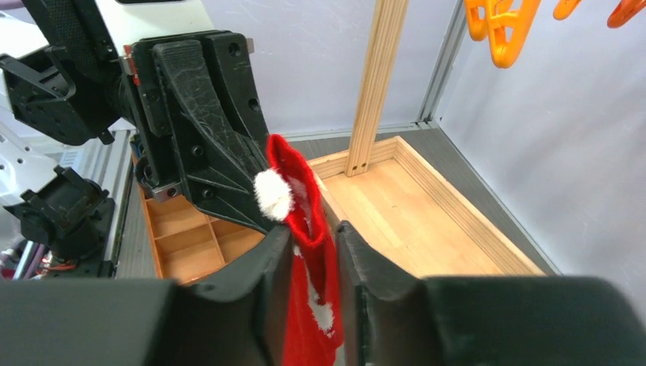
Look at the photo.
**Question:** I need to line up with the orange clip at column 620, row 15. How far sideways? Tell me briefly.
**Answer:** Approximately 12.0 in to the right.

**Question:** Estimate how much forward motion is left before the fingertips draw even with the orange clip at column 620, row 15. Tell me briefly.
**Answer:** Roughly 10.1 in ahead of the tips.

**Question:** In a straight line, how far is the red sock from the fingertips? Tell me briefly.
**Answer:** Estimated at 2.1 in.

